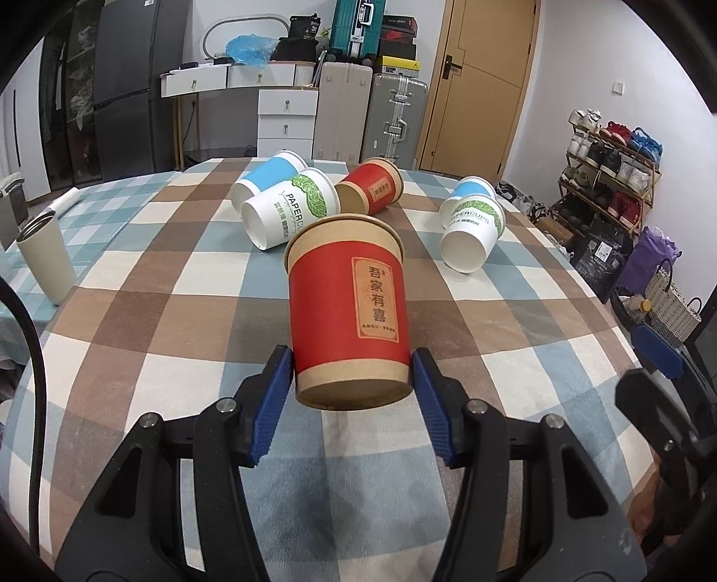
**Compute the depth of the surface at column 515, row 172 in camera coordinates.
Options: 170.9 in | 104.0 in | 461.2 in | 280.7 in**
104.0 in

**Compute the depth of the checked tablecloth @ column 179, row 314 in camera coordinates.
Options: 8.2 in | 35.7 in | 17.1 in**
8.2 in

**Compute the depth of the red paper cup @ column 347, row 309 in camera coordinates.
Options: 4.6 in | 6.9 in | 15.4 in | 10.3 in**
4.6 in

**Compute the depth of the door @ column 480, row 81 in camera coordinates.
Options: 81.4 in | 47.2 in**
81.4 in

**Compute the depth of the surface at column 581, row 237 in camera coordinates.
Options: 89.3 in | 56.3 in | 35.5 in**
56.3 in

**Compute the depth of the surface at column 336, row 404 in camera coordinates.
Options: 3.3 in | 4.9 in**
4.9 in

